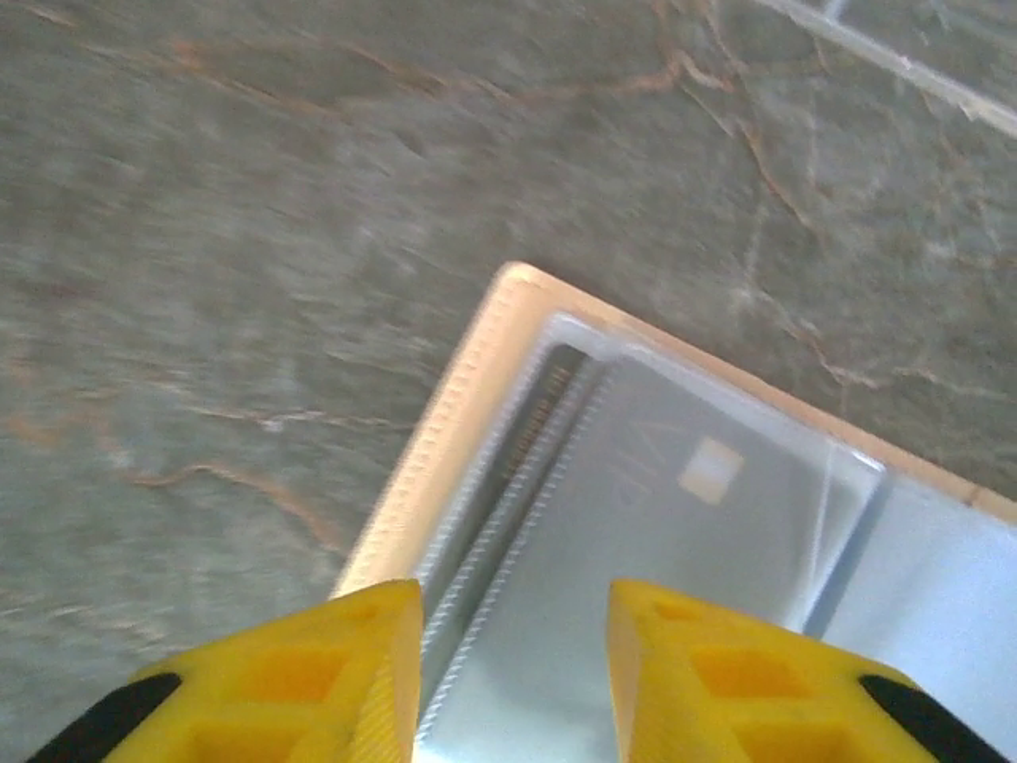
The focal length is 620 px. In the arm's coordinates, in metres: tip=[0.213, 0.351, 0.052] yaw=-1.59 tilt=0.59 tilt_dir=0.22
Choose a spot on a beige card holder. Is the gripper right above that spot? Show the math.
Beige card holder: pixel (525, 298)
Spot straight below the gripper: (543, 569)
Gap right in the picture ≈ -0.002 m
Gap up in the picture ≈ 0.055 m
Picture right, in the arm's axes = (cos(yaw), sin(yaw)) = (cos(-1.59), sin(-1.59)) = (-0.019, -1.000)
Picture up, in the arm's axes = (-sin(yaw), cos(yaw)) = (1.000, -0.019)
Move = gap right × picture right + gap up × picture up = -0.002 × (-0.019, -1.000) + 0.055 × (1.000, -0.019) = (0.055, 0.001) m
Target = tip + move = (0.213, 0.351) + (0.055, 0.001) = (0.268, 0.352) m
Distance to move = √(0.055² + 0.001²) = 0.055 m
Lined up (within 0.02 m)? 0.055 ≥ 0.02, so no
